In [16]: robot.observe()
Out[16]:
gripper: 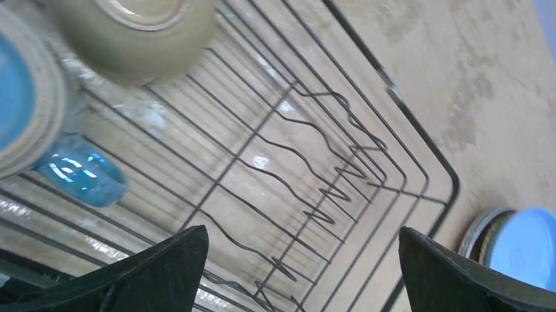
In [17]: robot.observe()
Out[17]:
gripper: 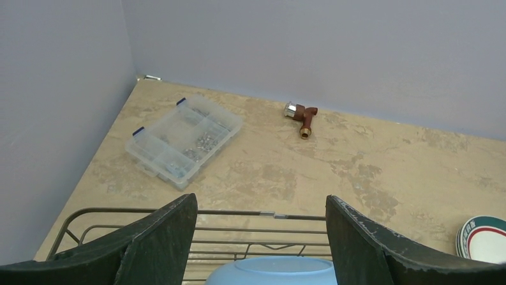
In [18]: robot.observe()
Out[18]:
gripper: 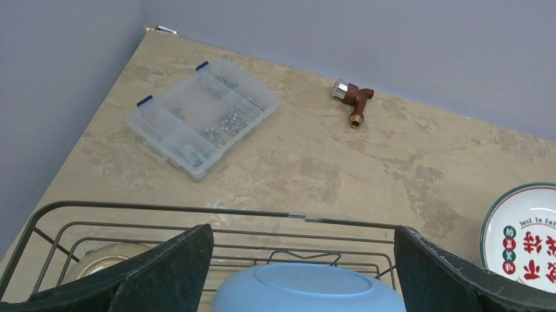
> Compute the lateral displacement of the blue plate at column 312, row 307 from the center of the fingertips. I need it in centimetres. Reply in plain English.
0.3 cm right to line up with the blue plate at column 312, row 307.
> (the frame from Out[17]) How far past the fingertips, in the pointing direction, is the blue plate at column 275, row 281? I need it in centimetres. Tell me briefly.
Something like 0.7 cm.
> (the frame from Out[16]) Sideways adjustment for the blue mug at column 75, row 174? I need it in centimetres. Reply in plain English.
12.2 cm left to line up with the blue mug at column 75, row 174.
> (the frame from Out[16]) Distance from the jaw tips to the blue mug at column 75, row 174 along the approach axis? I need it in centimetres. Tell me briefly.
The blue mug at column 75, row 174: 3.3 cm.
